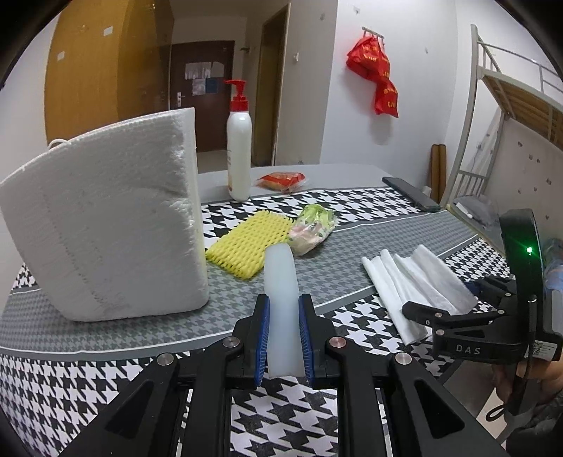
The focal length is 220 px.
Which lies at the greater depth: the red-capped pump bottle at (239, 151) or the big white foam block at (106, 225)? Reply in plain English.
It's the red-capped pump bottle.
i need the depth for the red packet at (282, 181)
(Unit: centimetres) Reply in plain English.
About 38.4 cm from the camera.
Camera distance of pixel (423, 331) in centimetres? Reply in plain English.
It's roughly 16.8 cm from the lens.
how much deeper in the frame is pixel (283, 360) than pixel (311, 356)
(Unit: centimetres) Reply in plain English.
Close to 2.8 cm.
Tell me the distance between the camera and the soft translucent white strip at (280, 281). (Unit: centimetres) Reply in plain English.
It's about 13.3 cm away.
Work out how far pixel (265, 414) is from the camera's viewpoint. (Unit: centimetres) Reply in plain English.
The camera is 11.7 cm from pixel (265, 414).
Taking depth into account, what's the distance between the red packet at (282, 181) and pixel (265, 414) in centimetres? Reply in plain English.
roughly 35.5 cm
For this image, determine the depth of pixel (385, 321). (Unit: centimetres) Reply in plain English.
Looks like 18.5 cm.
